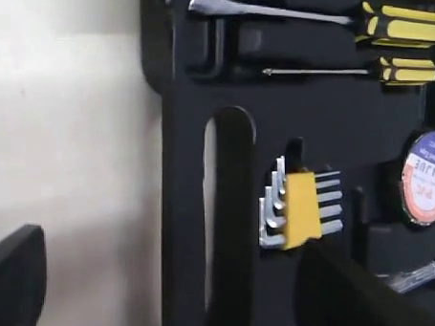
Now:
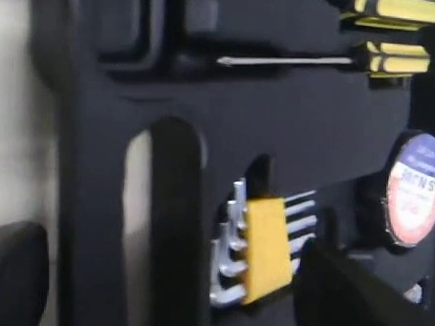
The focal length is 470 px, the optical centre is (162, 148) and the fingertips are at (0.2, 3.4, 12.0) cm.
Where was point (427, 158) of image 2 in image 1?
out of view
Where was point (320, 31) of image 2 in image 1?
[339, 49]
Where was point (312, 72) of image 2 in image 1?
[333, 79]
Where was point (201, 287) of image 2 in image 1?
[252, 231]
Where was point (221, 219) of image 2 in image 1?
[266, 183]
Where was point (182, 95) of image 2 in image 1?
[238, 94]
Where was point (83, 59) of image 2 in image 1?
[179, 72]
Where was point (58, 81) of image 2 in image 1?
[160, 85]
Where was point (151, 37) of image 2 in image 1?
[216, 56]
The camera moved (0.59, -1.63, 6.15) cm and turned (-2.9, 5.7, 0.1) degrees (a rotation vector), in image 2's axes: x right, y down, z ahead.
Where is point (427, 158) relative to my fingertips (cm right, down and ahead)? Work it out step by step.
Match in image 1: out of view, so can't triangulate
Depth by eye: about 21.3 cm
Right of the camera = (x - centre x) * depth / focal length = (427 - 162) * 21.3 / 470 = 12.0 cm
Down from the camera = (y - centre y) * depth / focal length = (158 - 148) * 21.3 / 470 = 0.5 cm
From the fingertips = (right, down, depth) - fingertips = (12.0, 0.5, 21.3) - (0.2, 3.4, 12.0) = (11.8, -2.9, 9.3) cm
Would closing now pinch that exact spot? no
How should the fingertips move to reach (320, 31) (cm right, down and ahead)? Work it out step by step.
Match in image 1: (339, 49)
Lens distortion: small
Without the rotation = (339, 49) rotated by (2.9, -5.7, -0.1) degrees = (289, 27)
Disparity in x = 289 - 320 = -31 px
Pixels from centre = 289 - 162 = 127 px
Depth = (focal length * move right - pixels from centre * move ahead) / disparity = (470 * 0.59 - 127 * 6.15) / (-31) = (277.3 - 781.05) / (-31) = -503.75 / (-31) = 16.2 cm
Right of the camera = (x - centre x) * depth / focal length = (320 - 162) * 16.2 / 470 = 5.4 cm
Down from the camera = (y - centre y) * depth / focal length = (31 - 148) * 16.2 / 470 = -4.0 cm
From the fingertips = (right, down, depth) - fingertips = (5.4, -4.0, 16.2) - (0.2, 3.4, 12.0) = (5.2, -7.4, 4.2) cm
Would closing now pinch that exact spot? no
